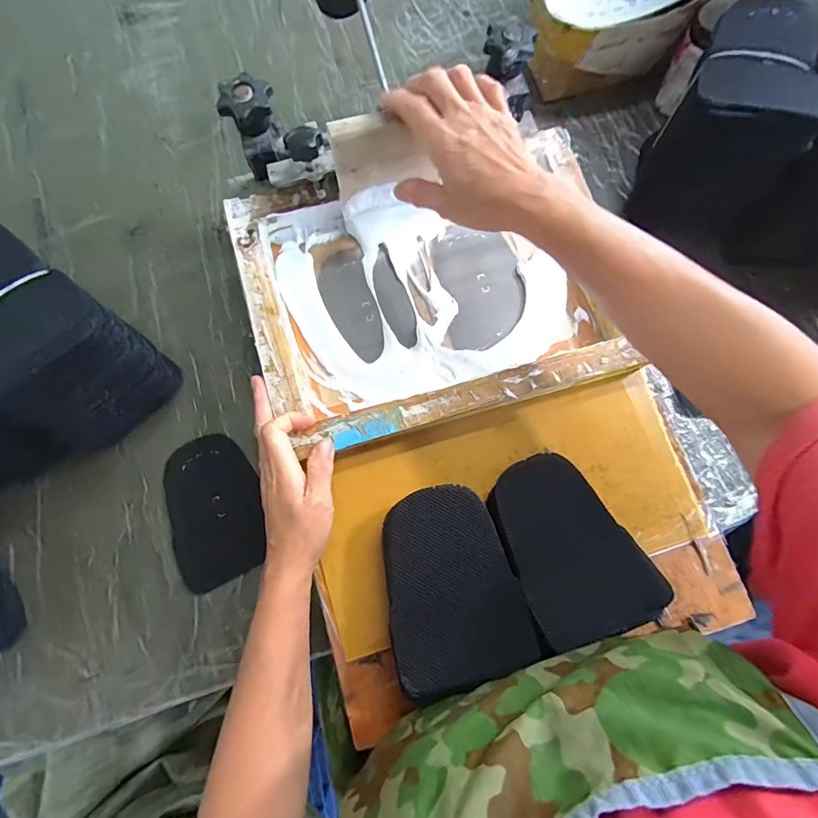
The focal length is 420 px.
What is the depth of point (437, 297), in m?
0.387
